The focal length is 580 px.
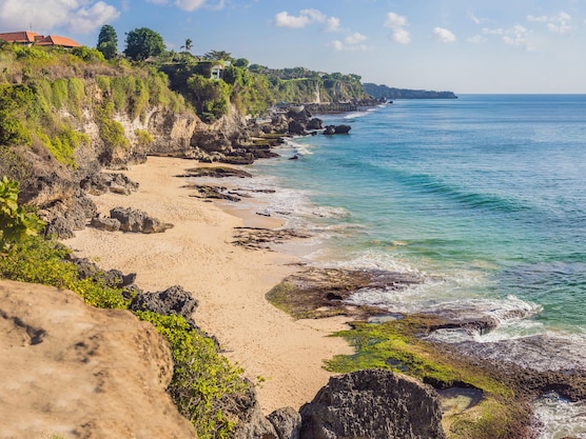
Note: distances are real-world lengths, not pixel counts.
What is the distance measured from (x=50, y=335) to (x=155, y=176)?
4086cm

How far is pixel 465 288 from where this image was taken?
84.4ft

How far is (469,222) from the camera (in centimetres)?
3795

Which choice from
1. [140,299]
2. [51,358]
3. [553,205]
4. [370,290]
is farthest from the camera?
[553,205]

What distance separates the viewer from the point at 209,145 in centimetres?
6894

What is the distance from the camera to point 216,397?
37.7 ft

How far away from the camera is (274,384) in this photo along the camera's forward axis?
58.3 feet

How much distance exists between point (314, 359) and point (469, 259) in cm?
1381

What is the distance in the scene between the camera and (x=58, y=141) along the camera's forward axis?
128 feet

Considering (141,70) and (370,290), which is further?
(141,70)

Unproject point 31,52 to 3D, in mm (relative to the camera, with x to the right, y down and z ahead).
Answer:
(-20433, -13078, 45538)

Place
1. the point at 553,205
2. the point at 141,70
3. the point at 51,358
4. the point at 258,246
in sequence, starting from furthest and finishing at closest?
1. the point at 141,70
2. the point at 553,205
3. the point at 258,246
4. the point at 51,358

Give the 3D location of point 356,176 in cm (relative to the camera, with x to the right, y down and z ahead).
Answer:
(635, -430, 5749)

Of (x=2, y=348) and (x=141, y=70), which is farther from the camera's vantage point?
(x=141, y=70)

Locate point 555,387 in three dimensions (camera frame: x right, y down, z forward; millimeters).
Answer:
(8103, 5196, 17683)

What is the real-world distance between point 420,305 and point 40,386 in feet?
57.8

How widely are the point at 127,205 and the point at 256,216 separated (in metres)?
8.39

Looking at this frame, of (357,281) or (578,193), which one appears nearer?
(357,281)

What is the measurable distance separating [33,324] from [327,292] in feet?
52.5

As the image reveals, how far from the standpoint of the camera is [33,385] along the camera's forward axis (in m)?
9.00

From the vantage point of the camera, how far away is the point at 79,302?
11.8m

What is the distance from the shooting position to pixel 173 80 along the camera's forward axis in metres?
73.7

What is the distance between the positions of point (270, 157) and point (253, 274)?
142 ft
